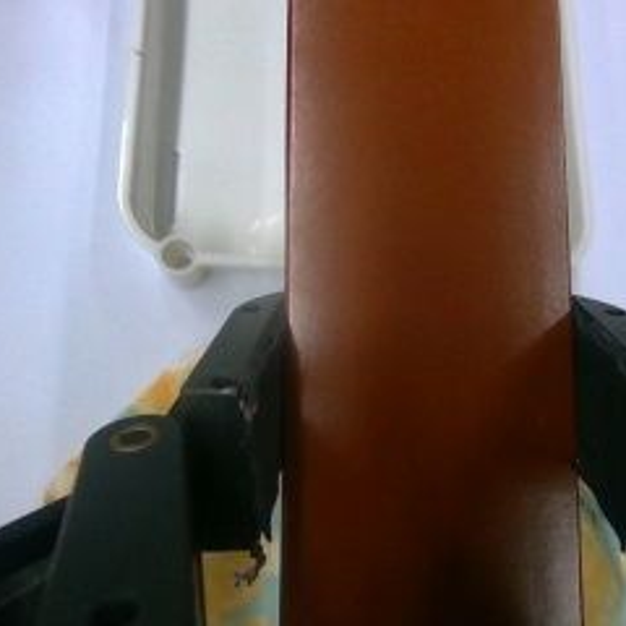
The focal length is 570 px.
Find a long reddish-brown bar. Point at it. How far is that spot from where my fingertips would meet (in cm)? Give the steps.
Where the fingertips would meet: pixel (414, 345), depth ≈ 11.2 cm
Long reddish-brown bar: pixel (429, 486), depth ≈ 7.8 cm
Forward = object depth - fingertip depth = 7.8 - 11.2 = -3.4 cm
Right of the fingertips ≈ -0.1 cm
Down from the fingertips ≈ 1.7 cm
Distance = √(forward² + right² + down²) = √((-3.4)² + (-0.1)² + 1.7²) = 3.8 cm
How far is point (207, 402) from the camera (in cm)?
6.5
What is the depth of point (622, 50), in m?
0.335
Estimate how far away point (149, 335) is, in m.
0.251
